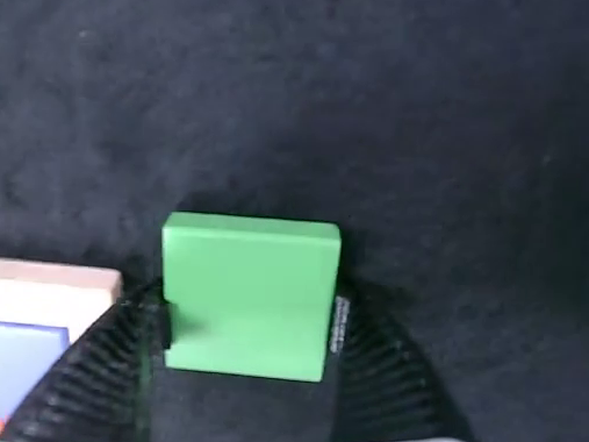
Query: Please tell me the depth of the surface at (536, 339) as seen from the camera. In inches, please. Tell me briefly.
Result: Looking through the camera, the surface at (536, 339) is about 5.0in away.
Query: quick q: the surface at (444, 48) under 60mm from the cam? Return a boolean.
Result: false
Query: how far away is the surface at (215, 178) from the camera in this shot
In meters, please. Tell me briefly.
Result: The surface at (215, 178) lies at roughly 0.109m from the camera.
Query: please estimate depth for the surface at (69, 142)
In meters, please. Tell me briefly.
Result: Seen from the camera, the surface at (69, 142) lies at a depth of 0.105m.
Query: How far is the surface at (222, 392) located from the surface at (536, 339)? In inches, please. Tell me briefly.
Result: The direct distance between the surface at (222, 392) and the surface at (536, 339) works out to 3.0in.
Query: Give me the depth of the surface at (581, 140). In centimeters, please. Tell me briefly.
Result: From the viewpoint of this photo, the surface at (581, 140) is 10.7cm away.
